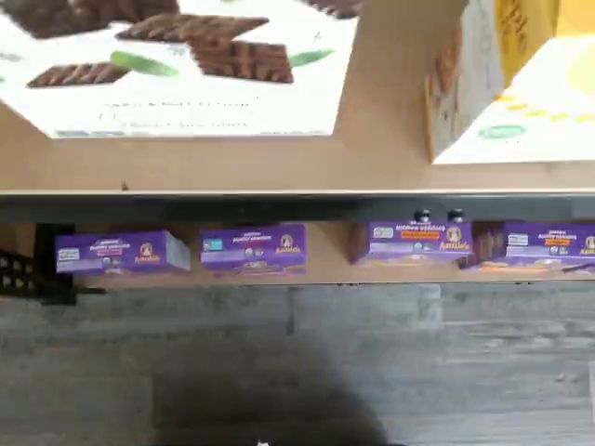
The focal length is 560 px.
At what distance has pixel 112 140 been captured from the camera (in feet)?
0.947

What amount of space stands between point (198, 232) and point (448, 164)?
2.319 ft

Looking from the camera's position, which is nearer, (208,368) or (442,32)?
(442,32)

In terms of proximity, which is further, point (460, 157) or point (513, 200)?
point (513, 200)

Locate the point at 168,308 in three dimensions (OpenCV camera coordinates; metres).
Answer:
(-0.244, 0.135, 1.003)

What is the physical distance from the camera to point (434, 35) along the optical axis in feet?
0.987

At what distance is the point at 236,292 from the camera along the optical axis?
1009 mm

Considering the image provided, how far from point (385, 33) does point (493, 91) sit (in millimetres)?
115

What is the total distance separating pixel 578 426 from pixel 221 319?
2.130ft

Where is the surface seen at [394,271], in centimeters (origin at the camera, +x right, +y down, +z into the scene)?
(15.1, 6.5, 94.6)

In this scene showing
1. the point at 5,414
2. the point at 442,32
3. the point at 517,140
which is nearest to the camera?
the point at 517,140

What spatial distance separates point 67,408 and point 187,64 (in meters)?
0.928

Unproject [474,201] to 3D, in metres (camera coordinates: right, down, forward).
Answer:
(0.094, -0.018, 0.311)

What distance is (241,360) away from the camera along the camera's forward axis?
38.93 inches

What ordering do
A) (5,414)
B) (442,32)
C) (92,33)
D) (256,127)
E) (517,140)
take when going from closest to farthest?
(92,33) → (517,140) → (256,127) → (442,32) → (5,414)

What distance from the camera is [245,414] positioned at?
38.34 inches

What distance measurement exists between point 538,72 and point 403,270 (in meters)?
0.779

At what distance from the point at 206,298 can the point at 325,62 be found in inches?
33.02

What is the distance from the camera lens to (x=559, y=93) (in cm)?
19.6

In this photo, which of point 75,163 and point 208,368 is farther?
point 208,368

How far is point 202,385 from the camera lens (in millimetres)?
981

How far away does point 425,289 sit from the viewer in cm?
101.1

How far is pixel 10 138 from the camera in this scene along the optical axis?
28.8 cm
